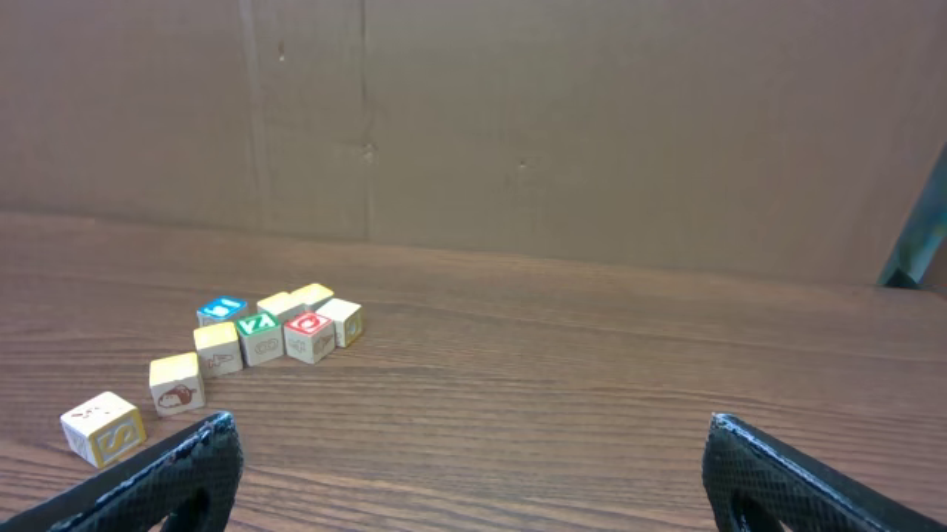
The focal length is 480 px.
Input: With y growing downward, would a filter keeping objects whose y is greater than the y of the yellow-faced cube @ (x=104, y=427) keep the green-faced cube @ (x=258, y=327)?
Output: no
Input: If this photo were rotated 180 degrees, which would then sit nearer the bottom edge, the pale violin block @ (x=215, y=337) or the yellow-faced cube @ (x=104, y=427)?
Output: the pale violin block
Input: Which way in the image would the green-faced cube @ (x=258, y=327) need to slide to cover the yellow-faced cube @ (x=104, y=427), left or right?
Output: left
Input: In photo terms, if a rope tied to the pale violin block @ (x=215, y=337) is pulled leftwards, does the pale violin block @ (x=215, y=337) move away from the centre or toward the centre?
Output: away from the centre
Input: Which side of centre, left or right, is the only one the pale violin block @ (x=215, y=337) is present in?
Output: left
